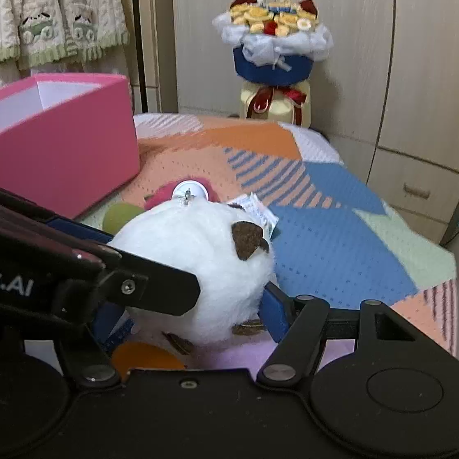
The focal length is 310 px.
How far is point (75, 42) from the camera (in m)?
0.93
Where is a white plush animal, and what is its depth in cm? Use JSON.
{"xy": [200, 237], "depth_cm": 11.9}
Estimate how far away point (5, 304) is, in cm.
6.2
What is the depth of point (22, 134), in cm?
20.4
